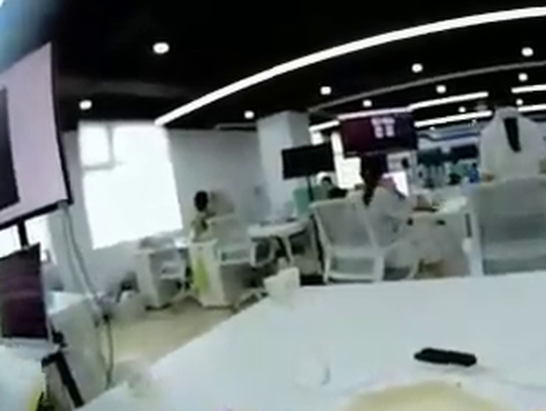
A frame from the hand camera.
[request] How far is point (125, 116) from where the picture was taken?
[reply] 5.36 m.
[request] How far is point (405, 250) from where the picture was taken?
[reply] 2.26 m.
[request] How far is point (474, 258) from where the picture was taken?
[reply] 1.58 m.
[request] How far is point (114, 149) from where the picture was taken?
[reply] 5.21 m.
[request] How far is point (335, 359) from where the picture was taken?
[reply] 0.69 m.
